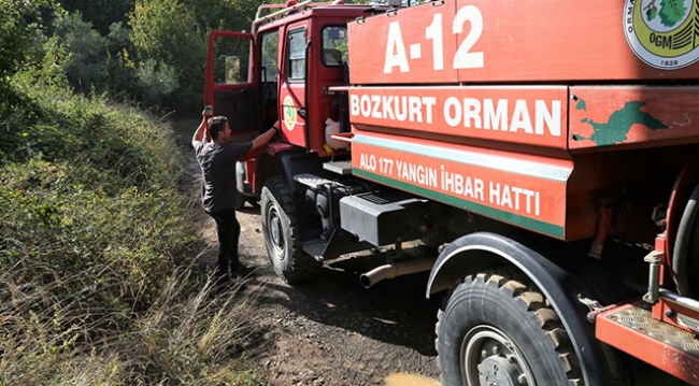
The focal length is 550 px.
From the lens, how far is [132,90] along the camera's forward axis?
18828mm

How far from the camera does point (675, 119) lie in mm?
2014

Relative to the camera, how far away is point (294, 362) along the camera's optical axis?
13.5 ft

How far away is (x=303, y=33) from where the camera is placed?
5301mm

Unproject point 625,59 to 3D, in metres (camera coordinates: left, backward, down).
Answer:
(-1.07, -2.12, -0.52)

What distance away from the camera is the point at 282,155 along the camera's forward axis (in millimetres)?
5680

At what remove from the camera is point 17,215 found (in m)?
4.41

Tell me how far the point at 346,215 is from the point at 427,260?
0.72 metres

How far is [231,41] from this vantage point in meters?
8.21

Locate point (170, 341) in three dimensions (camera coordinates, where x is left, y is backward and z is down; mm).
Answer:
(1215, -3719, 1007)

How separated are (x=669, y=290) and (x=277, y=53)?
15.1 feet

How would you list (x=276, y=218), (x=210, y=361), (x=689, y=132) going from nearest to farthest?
(x=689, y=132) < (x=210, y=361) < (x=276, y=218)

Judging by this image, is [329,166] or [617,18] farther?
[329,166]

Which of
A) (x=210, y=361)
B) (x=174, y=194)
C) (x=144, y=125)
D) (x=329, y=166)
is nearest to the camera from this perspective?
(x=210, y=361)

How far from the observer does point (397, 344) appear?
4402mm

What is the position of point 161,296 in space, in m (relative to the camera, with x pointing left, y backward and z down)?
(1.50, -4.37, 0.82)

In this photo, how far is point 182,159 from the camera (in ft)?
40.0

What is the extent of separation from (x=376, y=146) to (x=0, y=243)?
9.65 feet

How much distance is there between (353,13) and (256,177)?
7.15ft

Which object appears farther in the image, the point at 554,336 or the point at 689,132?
the point at 554,336

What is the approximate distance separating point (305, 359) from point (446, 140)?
2.04 meters

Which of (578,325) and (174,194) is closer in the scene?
(578,325)

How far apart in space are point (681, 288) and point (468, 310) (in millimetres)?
1087
